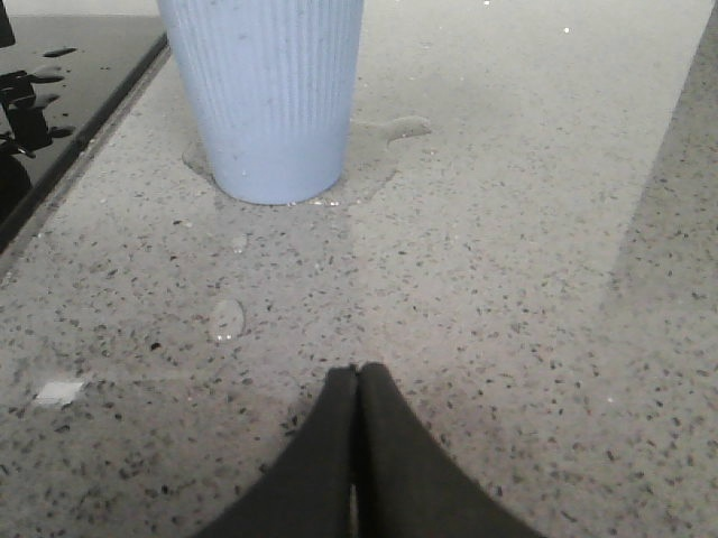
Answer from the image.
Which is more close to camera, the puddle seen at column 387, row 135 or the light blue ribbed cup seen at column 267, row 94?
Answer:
the light blue ribbed cup
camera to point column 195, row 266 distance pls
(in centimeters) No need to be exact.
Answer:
approx. 20 centimeters
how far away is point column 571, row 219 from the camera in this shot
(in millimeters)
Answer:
approx. 234 millimeters
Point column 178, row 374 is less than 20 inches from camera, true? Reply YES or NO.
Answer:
YES
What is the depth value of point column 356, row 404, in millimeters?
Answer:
approx. 101 millimeters
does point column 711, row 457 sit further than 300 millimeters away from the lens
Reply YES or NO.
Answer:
NO
